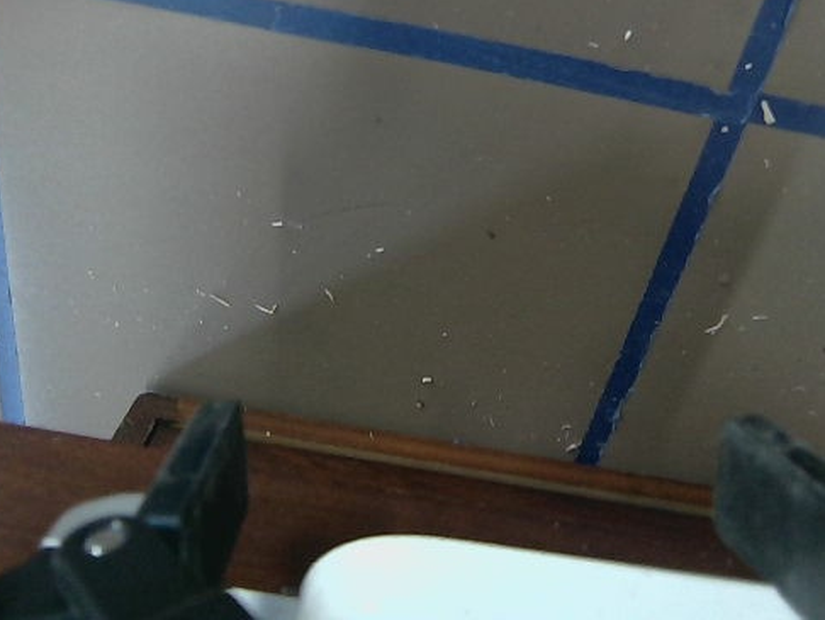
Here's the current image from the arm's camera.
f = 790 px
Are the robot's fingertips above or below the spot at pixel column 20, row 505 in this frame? Above
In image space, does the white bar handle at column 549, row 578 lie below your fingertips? Yes
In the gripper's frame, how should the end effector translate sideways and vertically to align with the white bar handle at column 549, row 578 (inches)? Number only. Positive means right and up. 0.6, -1.9
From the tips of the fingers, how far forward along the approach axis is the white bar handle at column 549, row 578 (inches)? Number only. 0.4
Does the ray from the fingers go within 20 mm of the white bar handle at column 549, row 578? No
